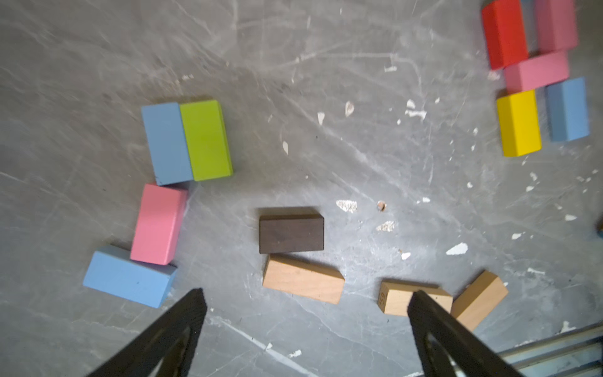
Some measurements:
### Want to know: the yellow block @ (518, 112) or the pale blue block @ (139, 281), nearer the gripper tips?
pale blue block

### In the eye-in-hand camera, how far vertically is the red block @ (501, 13) from the gripper's approach line? Measure in mm.
134 up

### how far in front of the tool tip is the red block @ (501, 13), along the approach
Measure in mm.
197

### If the end effector travels 40 mm straight along where it's pointed, does it stop short of the pink block @ (164, 202)? (yes/no)
Yes.

### Say whether the arm needs to shift left or right to align with the red block @ (501, 13).
right

### Is the gripper to the left of the pink block @ (164, 202) in the image? (yes/no)
No.

